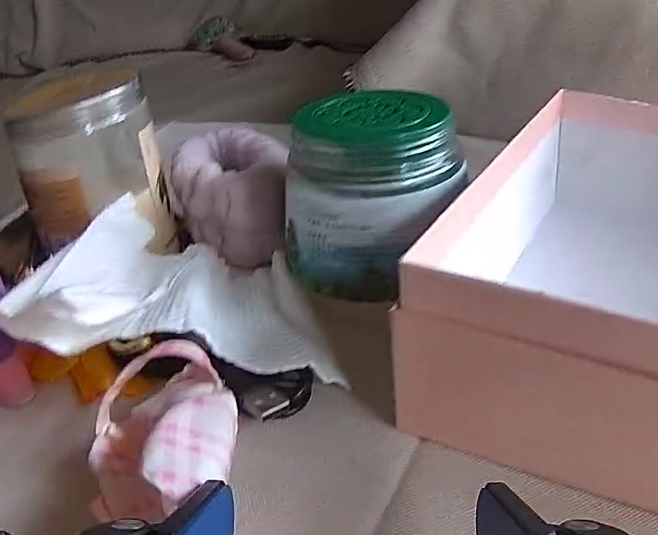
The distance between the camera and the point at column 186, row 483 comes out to 0.149 m.
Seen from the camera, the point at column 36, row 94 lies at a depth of 0.298 m.
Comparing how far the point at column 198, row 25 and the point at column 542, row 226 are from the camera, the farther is the point at column 198, row 25.
